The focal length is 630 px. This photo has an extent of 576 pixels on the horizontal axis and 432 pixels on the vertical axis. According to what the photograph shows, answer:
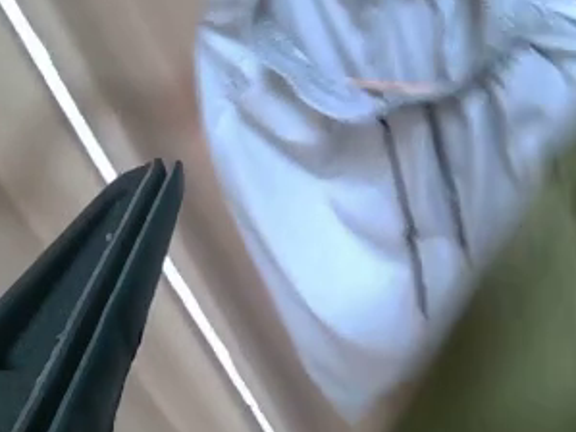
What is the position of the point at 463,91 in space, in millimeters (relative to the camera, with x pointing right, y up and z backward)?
(122, 87, -421)

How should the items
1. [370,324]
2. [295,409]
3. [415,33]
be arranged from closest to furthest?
[415,33] → [370,324] → [295,409]

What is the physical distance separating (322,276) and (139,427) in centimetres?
38.6

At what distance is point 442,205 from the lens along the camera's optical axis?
1.625ft

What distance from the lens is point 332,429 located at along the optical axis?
102.2 cm

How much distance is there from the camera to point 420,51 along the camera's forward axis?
468mm

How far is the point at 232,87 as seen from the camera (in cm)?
63.1

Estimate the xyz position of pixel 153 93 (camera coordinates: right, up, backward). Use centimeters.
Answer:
(-13.7, 12.7, -66.3)

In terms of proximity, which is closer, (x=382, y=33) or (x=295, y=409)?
(x=382, y=33)

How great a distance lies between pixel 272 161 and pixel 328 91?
0.611ft

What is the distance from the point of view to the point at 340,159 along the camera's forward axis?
23.80 inches

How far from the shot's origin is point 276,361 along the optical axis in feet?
3.034

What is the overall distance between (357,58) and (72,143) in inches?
12.17

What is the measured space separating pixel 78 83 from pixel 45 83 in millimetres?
29

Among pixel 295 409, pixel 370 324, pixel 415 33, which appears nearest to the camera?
pixel 415 33

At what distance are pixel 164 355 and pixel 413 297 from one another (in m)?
0.381

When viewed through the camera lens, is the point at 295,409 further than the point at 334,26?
Yes

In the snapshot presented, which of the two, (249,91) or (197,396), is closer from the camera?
(249,91)

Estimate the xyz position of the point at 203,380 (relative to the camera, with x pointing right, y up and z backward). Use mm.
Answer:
(-114, -229, -892)

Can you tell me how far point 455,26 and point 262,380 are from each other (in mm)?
643

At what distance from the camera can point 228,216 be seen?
0.782 metres

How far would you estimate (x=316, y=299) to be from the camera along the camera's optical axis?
68.1cm

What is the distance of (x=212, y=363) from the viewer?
885mm
